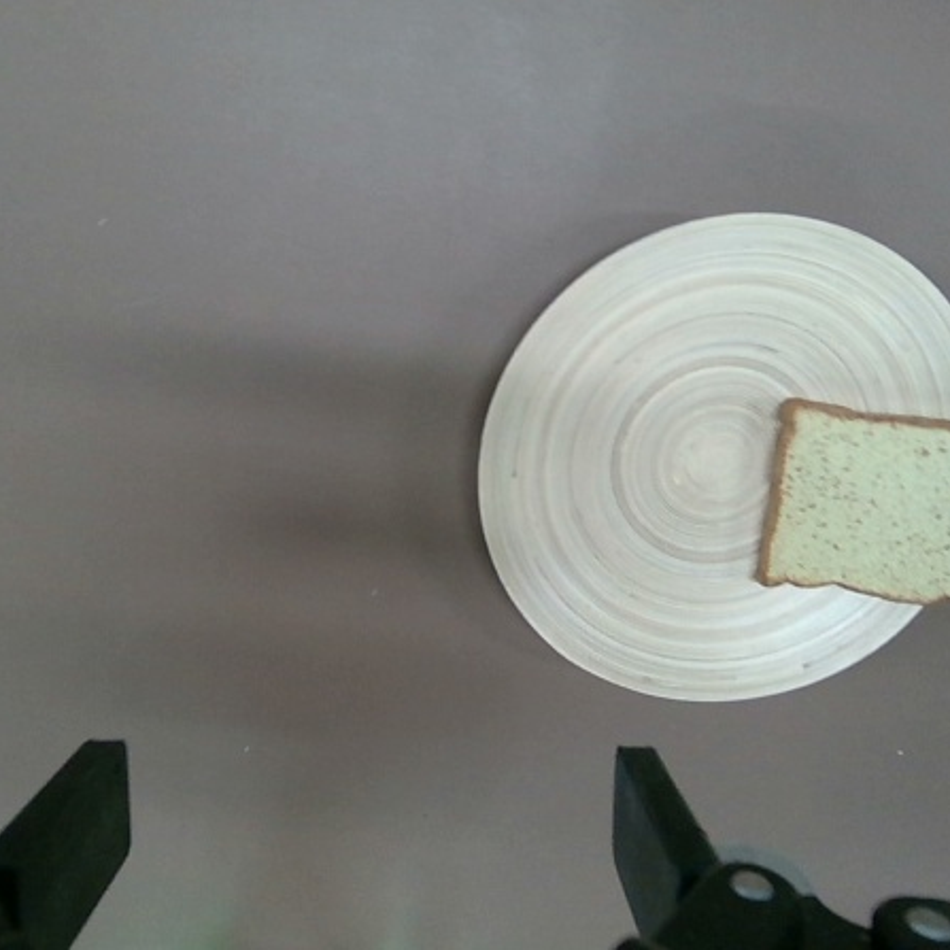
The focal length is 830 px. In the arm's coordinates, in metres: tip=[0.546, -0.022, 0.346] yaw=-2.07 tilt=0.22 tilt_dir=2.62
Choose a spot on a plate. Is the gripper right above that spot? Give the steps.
Plate: at (630, 428)
Where the gripper would land: (412, 375)
Error right in the image ≈ 0.130 m
Error up in the image ≈ -0.033 m
Image right, in the arm's axes = (cos(yaw), sin(yaw)) = (cos(-2.07), sin(-2.07)) = (-0.479, -0.878)
Image up, in the arm's axes = (-sin(yaw), cos(yaw)) = (0.878, -0.479)
Move = error right × image right + error up × image up = 0.130 × (-0.479, -0.878) + (-0.033) × (0.878, -0.479) = (-0.091, -0.098) m
Target = tip + move = (0.546, -0.022) + (-0.091, -0.098) = (0.455, -0.120) m
Length of the move = √((-0.091)² + (-0.098)²) = 0.134 m
Lined up (within 0.02 m)? 0.134 ≥ 0.02, so no
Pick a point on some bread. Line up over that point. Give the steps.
Bread: at (904, 509)
Where the gripper would land: (412, 375)
Error right in the image ≈ 0.285 m
Error up in the image ≈ -0.073 m
Image right, in the arm's axes = (cos(yaw), sin(yaw)) = (cos(-2.07), sin(-2.07)) = (-0.479, -0.878)
Image up, in the arm's axes = (-sin(yaw), cos(yaw)) = (0.878, -0.479)
Move = error right × image right + error up × image up = 0.285 × (-0.479, -0.878) + (-0.073) × (0.878, -0.479) = (-0.201, -0.215) m
Target = tip + move = (0.546, -0.022) + (-0.201, -0.215) = (0.345, -0.237) m
Length of the move = √((-0.201)² + (-0.215)²) = 0.294 m
Lined up before the move (within 0.02 m)? 0.294 ≥ 0.02, so no
